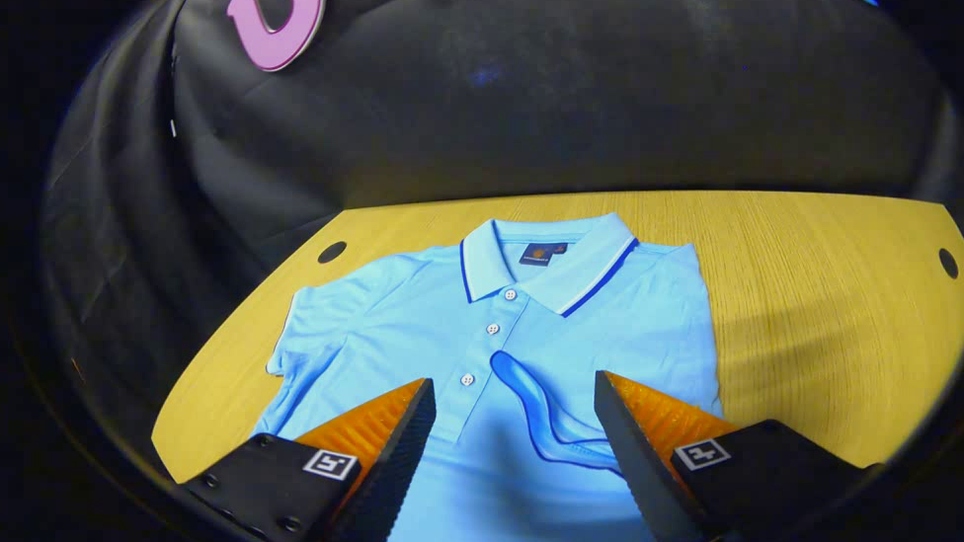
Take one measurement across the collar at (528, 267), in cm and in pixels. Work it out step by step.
Real size ~ 14.8 cm
Opposite edges: (461, 271), (621, 262)
Size in the image = sqrt((621 - 461)**2 + (271 - 262)**2) = 160 px
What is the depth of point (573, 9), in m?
0.207
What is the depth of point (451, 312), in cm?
26.3
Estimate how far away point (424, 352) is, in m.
0.230
